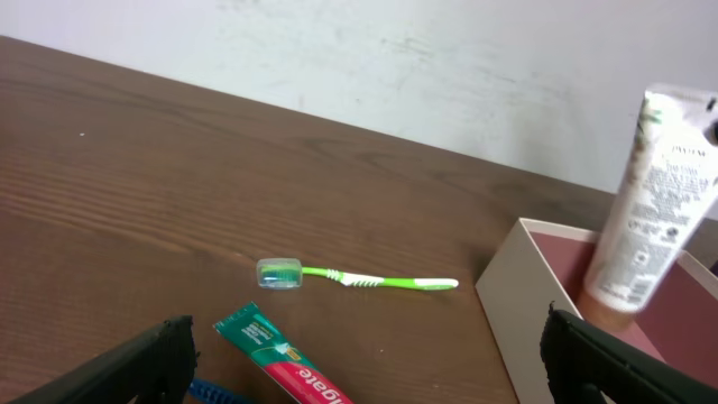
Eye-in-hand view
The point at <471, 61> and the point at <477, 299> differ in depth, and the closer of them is the point at <477, 299>.
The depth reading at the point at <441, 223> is 45.1 centimetres.
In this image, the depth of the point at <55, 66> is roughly 51.0 centimetres.
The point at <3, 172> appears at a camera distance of 32.9 centimetres.
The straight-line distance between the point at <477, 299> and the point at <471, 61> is 36.9 centimetres.
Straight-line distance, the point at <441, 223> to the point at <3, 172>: 44.5 centimetres.
